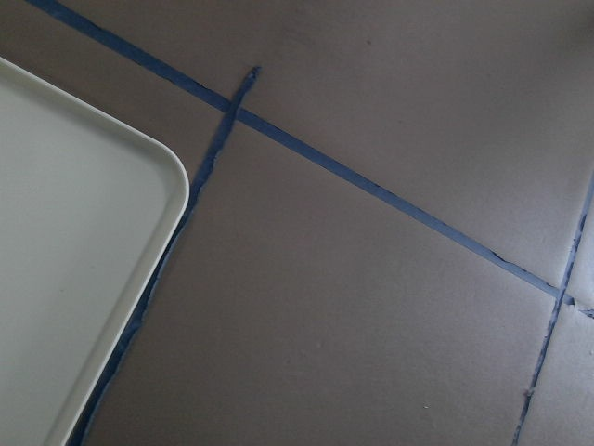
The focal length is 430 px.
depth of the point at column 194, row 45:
12.1 inches
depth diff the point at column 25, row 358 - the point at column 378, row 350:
-4.5 inches
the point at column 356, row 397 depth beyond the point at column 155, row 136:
2.8 inches
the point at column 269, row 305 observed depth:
13.1 inches
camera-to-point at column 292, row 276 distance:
13.5 inches
